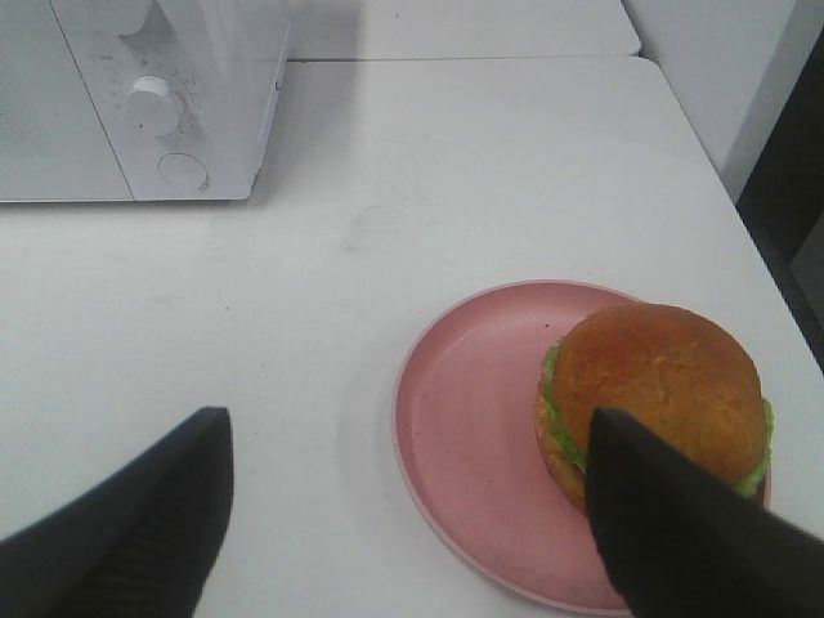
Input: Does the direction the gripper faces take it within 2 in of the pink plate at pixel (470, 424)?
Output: No.
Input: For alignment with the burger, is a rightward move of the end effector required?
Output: Yes.
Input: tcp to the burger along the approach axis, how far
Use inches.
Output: 5.9
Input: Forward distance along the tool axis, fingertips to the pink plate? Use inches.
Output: 9.1
